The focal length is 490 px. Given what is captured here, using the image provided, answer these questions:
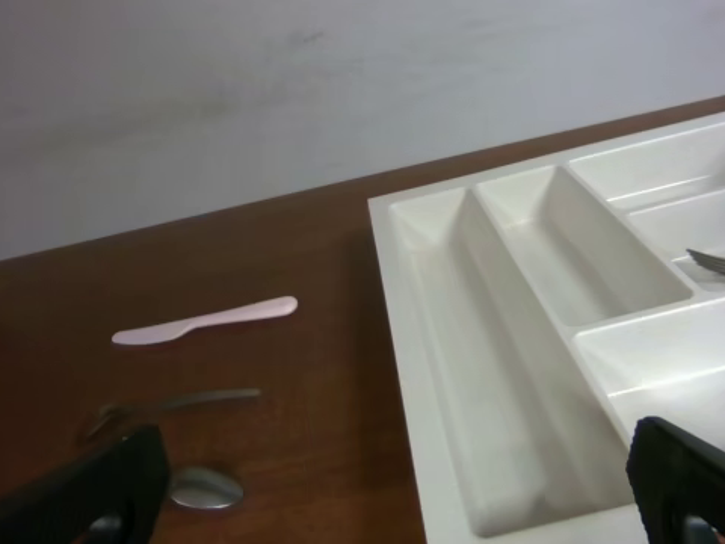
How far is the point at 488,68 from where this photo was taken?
1.795 feet

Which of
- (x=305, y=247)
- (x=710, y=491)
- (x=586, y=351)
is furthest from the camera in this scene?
(x=305, y=247)

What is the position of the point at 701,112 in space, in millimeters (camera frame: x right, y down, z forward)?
(395, -186, 537)

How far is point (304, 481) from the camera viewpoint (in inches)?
11.16

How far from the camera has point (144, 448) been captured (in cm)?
9.1

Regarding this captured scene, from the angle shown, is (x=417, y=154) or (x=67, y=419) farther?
(x=417, y=154)

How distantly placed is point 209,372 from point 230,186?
299 millimetres

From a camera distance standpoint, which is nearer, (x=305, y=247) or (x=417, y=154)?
(x=305, y=247)

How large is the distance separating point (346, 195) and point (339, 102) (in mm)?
106

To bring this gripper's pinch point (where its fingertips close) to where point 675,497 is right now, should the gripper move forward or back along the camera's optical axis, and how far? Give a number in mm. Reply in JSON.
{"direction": "back", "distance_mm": 18}

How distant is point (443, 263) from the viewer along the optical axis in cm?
42.5

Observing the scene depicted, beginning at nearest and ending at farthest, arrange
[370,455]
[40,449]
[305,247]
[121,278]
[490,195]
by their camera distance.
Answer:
[370,455], [40,449], [490,195], [305,247], [121,278]

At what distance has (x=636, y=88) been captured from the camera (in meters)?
0.56

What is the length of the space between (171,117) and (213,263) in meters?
0.18

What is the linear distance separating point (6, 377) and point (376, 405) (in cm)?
34.5

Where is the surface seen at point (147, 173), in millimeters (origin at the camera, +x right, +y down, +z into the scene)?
(-255, -118, 605)

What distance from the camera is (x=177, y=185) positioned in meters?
0.61

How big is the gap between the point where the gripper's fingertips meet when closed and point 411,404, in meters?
0.16

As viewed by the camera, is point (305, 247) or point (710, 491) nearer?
point (710, 491)

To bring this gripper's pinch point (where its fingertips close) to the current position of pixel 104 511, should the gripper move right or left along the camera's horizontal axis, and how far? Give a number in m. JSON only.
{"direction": "left", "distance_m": 0.047}

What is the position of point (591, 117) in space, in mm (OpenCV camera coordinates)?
(279, -189, 574)

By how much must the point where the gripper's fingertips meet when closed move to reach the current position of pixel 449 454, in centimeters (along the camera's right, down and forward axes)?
(3.3, 4.9, 12.5)

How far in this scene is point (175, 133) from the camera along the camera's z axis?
1.910ft

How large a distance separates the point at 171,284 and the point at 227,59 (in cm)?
24.9

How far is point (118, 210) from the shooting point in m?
0.63

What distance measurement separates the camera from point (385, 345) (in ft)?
1.17

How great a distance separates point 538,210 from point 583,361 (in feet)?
0.71
